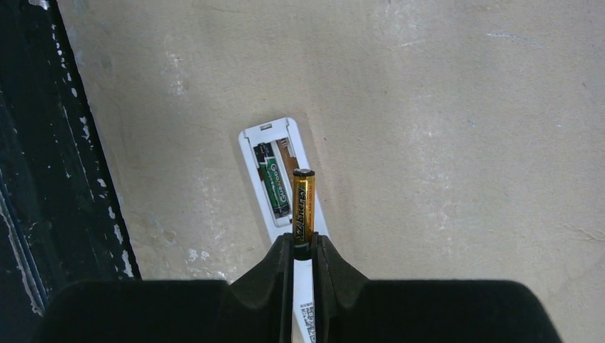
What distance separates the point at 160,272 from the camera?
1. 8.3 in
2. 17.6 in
1

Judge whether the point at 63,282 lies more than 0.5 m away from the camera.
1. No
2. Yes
1

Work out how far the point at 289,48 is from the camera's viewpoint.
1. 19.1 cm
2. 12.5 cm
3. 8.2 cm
1

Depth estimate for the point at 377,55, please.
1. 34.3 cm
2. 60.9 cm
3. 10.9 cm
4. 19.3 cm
4

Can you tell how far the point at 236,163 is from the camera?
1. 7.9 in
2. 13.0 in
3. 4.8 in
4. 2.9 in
1

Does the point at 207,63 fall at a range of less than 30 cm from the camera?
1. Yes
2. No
1

